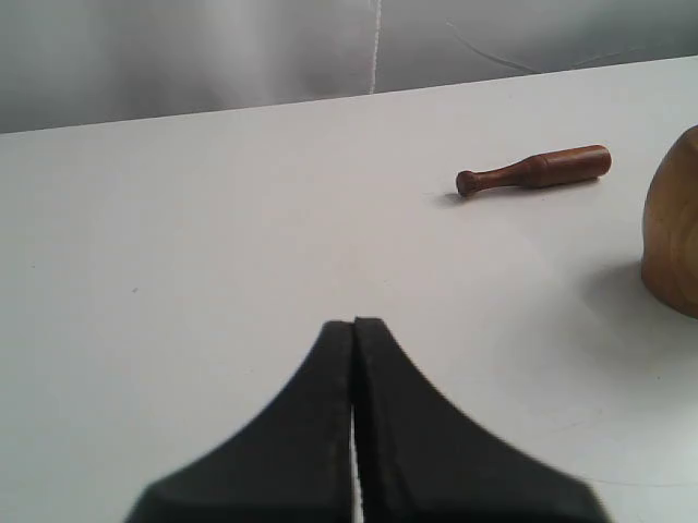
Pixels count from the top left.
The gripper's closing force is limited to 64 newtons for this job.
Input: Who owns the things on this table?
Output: Can't tell from a photo.
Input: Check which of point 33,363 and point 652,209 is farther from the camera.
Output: Point 33,363.
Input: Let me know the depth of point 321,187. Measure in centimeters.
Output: 49 cm.
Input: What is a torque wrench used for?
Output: Tightening bolts to a set torque.
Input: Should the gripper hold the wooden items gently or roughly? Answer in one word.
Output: Gently
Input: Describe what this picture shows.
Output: A dark gripper points over a white table that holds a reddish-brown wooden pestle and, at the right edge, part of a rounded brown wooden object.
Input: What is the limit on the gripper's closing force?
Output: The closing force is limited to 64 newtons.
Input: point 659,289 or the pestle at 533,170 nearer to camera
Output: Point 659,289.
